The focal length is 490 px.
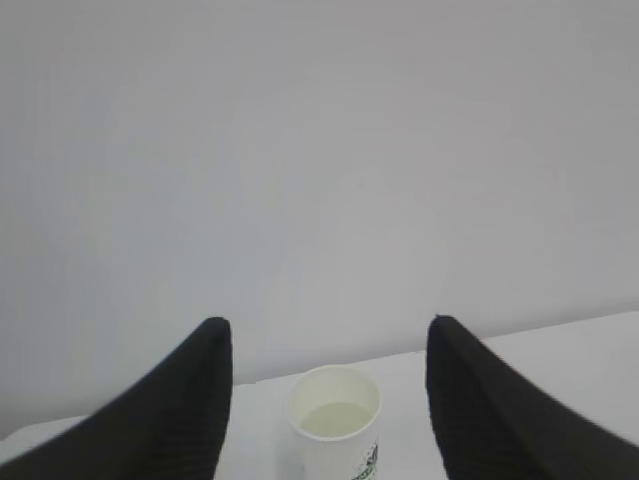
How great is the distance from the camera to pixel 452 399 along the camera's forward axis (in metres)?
0.10

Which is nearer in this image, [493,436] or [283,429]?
[493,436]

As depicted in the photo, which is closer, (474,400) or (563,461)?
(563,461)

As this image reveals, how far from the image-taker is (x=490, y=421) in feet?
0.26

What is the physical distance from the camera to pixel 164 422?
0.250ft

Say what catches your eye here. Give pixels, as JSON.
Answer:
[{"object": "paper cup", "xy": [334, 425]}, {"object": "plain pale wall", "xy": [319, 149]}, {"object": "white table", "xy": [559, 350]}]

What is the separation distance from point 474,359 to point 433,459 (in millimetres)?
380

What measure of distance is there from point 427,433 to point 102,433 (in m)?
0.43

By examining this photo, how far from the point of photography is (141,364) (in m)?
0.55

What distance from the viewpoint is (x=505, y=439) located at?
0.242ft

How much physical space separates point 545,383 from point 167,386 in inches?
20.67

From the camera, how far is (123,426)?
0.07 meters

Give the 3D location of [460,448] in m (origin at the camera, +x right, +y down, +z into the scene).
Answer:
(0.027, 0.043, 0.095)

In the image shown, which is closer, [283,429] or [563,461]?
[563,461]

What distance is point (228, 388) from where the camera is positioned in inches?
4.50

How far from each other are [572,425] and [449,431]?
3.3cm

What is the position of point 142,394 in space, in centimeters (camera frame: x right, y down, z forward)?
(-3.0, 2.8, 8.3)

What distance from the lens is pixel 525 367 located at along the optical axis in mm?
547
